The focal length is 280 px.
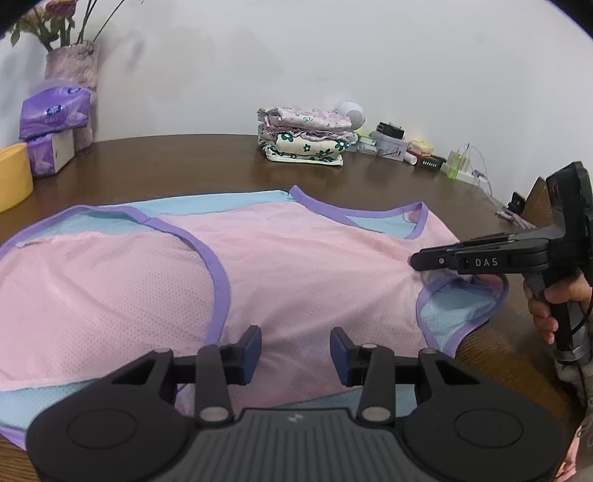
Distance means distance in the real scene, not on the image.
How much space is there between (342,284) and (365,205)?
0.200m

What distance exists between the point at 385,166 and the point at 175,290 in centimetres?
60.5

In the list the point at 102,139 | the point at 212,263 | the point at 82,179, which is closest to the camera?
the point at 212,263

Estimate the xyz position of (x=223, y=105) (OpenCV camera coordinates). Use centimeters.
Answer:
(-17.6, -39.2, 56.3)

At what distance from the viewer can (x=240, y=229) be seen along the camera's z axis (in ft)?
0.875

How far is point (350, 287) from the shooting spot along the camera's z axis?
0.230 metres

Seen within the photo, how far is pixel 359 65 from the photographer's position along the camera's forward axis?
1.934 ft

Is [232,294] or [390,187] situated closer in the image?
[232,294]

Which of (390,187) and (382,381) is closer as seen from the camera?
(382,381)

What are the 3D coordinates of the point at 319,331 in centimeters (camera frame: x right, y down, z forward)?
(1.6, 4.3, 18.7)

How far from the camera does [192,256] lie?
0.222m

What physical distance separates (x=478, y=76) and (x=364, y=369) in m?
1.178

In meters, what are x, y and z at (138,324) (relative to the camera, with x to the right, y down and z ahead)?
(-0.106, 0.037, 0.160)

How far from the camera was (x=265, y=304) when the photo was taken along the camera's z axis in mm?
198

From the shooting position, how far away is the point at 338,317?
19.9 centimetres

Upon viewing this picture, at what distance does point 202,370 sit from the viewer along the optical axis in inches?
3.16

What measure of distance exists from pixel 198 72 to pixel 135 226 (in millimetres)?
484

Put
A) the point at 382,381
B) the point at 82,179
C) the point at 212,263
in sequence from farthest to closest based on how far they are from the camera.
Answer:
the point at 82,179, the point at 212,263, the point at 382,381

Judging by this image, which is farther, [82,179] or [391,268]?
[82,179]

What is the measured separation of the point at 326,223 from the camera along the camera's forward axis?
30.6cm

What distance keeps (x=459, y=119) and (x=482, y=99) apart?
0.572ft

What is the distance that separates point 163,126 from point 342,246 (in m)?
0.549

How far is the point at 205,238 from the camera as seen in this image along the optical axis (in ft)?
0.799
